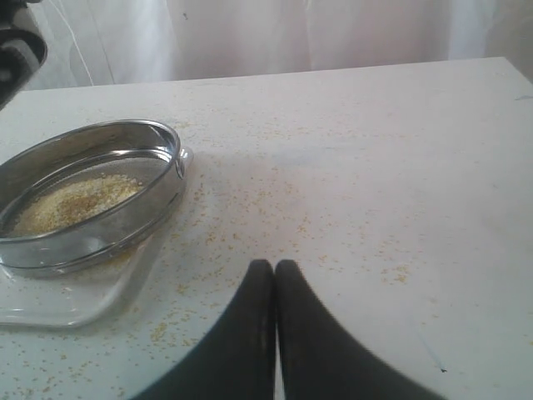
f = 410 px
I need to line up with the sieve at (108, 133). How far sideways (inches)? left: 7.4
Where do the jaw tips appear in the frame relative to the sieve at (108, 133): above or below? below
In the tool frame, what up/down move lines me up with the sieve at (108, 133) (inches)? down: 1.8
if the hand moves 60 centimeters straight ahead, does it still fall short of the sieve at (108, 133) nope
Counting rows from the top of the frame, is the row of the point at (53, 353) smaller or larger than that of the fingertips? larger
